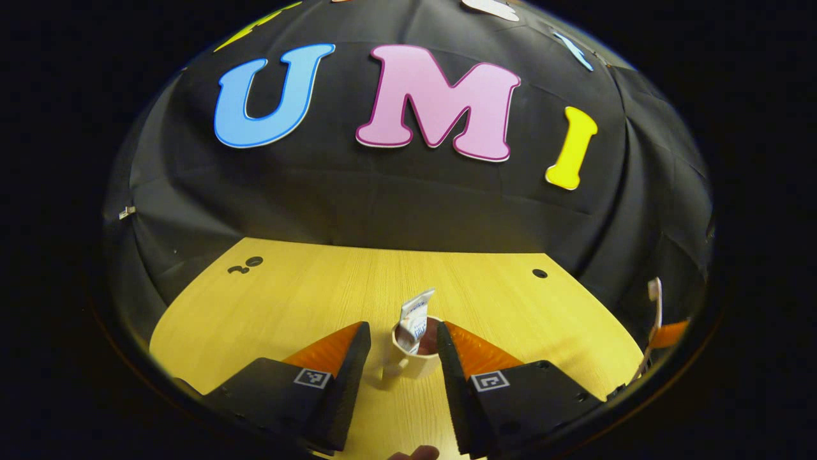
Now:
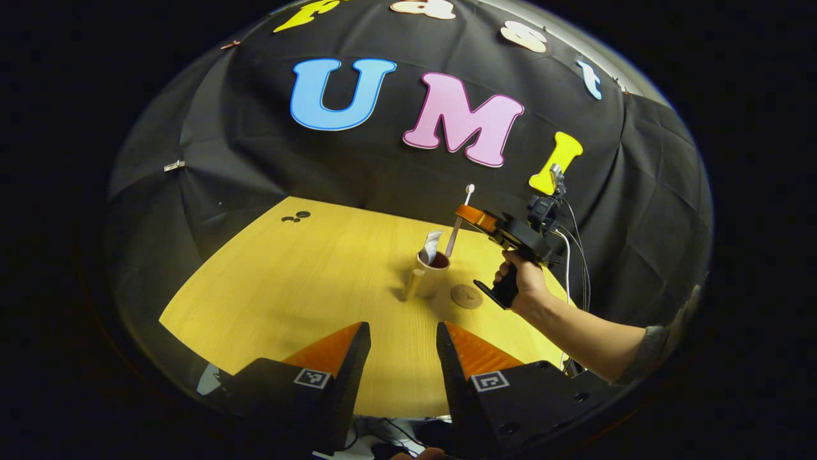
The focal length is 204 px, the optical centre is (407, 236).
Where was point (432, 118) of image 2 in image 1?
[395, 101]
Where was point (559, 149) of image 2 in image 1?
[573, 128]
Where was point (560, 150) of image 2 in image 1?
[574, 130]
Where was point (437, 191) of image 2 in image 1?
[424, 208]
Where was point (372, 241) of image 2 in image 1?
[337, 296]
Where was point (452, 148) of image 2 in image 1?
[433, 141]
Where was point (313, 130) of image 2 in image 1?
[241, 150]
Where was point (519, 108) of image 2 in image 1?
[515, 79]
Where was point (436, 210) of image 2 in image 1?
[428, 234]
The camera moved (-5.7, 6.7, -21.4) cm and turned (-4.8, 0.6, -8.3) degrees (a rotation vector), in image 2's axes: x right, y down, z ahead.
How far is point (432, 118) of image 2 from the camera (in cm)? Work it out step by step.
Same point in image 1: (395, 101)
Lens distortion: too large to triangulate
Depth: about 52.9 cm
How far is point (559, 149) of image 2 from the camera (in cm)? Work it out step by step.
Same point in image 1: (573, 128)
Lens distortion: too large to triangulate
Depth: about 54.3 cm
